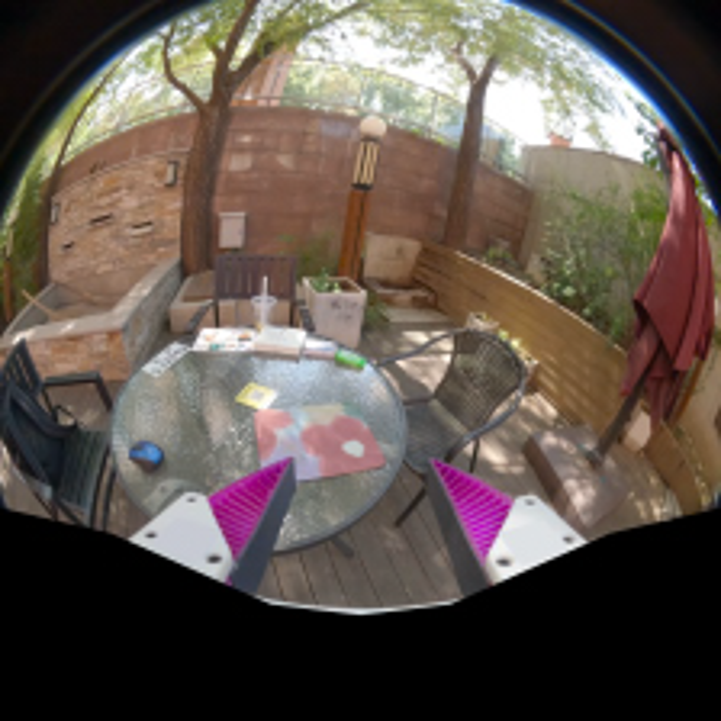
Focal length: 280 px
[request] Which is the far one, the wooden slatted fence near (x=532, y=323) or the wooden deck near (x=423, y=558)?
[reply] the wooden slatted fence
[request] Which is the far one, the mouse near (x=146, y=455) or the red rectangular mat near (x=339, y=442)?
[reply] the red rectangular mat
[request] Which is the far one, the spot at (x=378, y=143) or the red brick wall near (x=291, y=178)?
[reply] the red brick wall near (x=291, y=178)
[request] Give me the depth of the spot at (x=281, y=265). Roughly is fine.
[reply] roughly 148 centimetres
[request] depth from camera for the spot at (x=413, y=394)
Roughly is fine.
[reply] roughly 200 centimetres
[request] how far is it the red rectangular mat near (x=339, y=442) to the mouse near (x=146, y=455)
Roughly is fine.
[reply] roughly 42 centimetres
